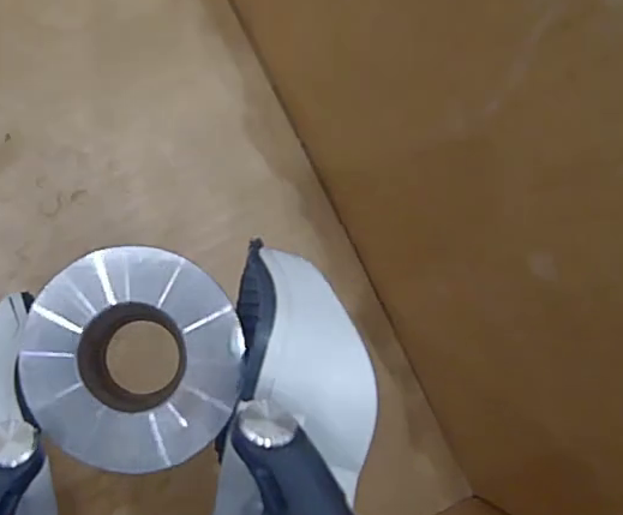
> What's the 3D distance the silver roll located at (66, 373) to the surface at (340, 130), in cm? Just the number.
13
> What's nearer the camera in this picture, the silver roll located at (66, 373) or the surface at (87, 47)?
silver roll located at (66, 373)
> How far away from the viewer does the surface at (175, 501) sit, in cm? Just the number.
20
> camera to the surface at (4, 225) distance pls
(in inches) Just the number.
8
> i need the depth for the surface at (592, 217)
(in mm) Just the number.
116
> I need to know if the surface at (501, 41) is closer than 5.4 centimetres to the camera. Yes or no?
No.
